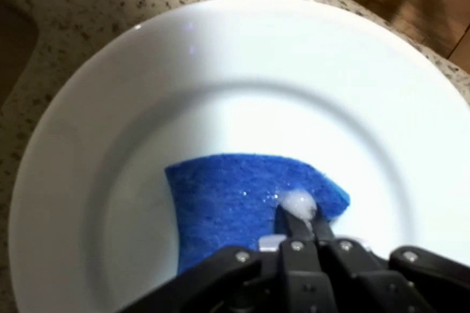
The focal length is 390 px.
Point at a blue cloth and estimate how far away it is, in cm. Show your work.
Pixel: (223, 206)
Endpoints: (176, 219), (321, 172)
Size in the image = √((321 − 176)² + (219 − 172)²) = 152 px
True size ≈ 6.9 cm
Depth = focal length × true size ÷ size in the image = 390 × 6.9 ÷ 152 = 17.7 cm
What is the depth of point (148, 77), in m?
0.170
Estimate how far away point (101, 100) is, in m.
0.170
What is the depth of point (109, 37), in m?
0.187
